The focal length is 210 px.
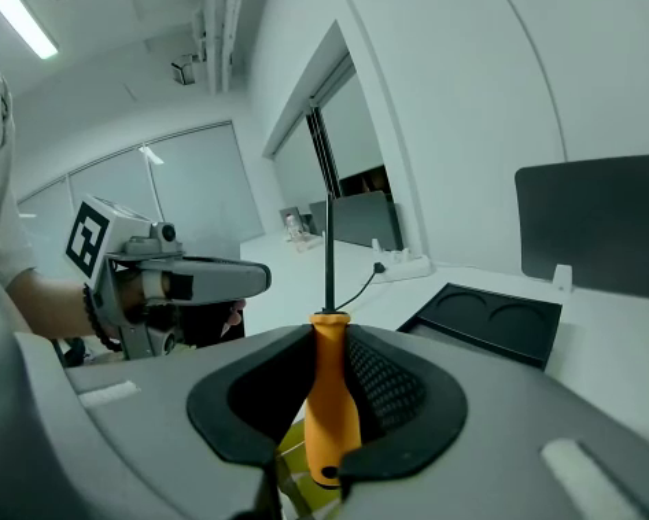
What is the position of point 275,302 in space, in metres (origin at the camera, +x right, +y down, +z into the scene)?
(-0.169, 0.149, 0.710)

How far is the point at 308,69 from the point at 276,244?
1310 millimetres

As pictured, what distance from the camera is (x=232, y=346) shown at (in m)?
0.081

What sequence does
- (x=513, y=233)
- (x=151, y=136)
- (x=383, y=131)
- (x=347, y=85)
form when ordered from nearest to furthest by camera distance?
(x=513, y=233)
(x=383, y=131)
(x=347, y=85)
(x=151, y=136)

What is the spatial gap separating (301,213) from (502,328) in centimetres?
218.1

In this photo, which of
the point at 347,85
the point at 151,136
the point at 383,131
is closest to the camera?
the point at 383,131

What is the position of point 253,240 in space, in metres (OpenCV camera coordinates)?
(-0.875, -0.221, 2.458)

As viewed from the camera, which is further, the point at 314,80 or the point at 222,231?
the point at 222,231

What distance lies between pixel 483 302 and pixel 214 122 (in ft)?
10.187

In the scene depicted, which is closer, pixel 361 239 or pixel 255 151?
pixel 361 239

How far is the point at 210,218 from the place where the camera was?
239.4 cm

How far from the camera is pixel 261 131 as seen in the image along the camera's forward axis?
2.151 metres

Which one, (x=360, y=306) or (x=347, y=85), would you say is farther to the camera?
(x=347, y=85)

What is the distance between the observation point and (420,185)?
646 mm

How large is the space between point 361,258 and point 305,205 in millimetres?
1377

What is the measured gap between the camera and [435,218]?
64.7 cm

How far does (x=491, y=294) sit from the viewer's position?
0.285 metres

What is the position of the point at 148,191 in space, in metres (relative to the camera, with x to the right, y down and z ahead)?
(-2.180, -0.760, 2.014)

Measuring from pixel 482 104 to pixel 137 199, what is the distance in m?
3.175

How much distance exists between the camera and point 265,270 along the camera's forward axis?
0.172 metres

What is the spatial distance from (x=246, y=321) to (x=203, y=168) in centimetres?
244.7

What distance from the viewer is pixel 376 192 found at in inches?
28.32

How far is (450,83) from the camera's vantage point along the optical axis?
0.376 meters
